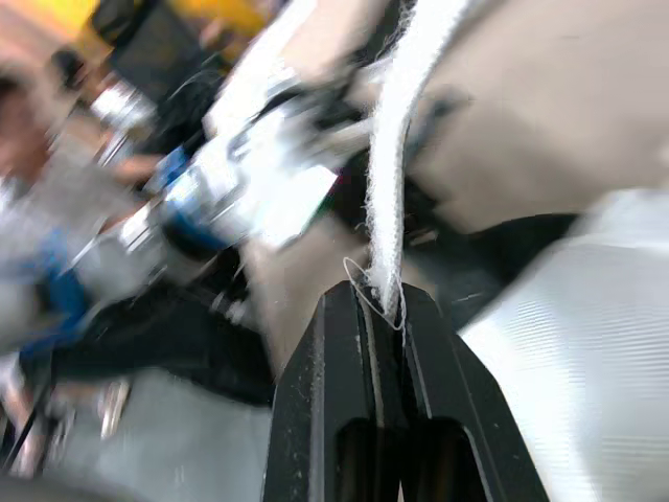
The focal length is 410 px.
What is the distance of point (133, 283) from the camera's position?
29.2 centimetres

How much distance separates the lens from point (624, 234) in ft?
0.44

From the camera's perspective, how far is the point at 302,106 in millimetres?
189

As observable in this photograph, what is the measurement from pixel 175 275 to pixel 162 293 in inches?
0.82

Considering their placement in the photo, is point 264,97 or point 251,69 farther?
point 251,69

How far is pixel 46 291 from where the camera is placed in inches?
11.19

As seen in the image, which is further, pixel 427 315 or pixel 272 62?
pixel 272 62

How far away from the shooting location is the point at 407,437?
0.06 metres

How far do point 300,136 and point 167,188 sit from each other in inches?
5.51

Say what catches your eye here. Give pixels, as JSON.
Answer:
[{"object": "white strap", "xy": [388, 157]}]

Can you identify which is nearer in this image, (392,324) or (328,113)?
(392,324)

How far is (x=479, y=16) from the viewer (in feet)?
1.01

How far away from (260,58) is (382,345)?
0.74 metres

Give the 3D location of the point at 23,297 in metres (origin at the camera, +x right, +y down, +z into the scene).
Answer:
(-0.210, 0.028, 0.274)

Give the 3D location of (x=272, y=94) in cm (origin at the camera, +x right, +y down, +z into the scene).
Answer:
(-3.0, -7.9, 19.9)

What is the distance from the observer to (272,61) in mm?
666

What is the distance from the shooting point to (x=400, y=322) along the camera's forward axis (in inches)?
2.87
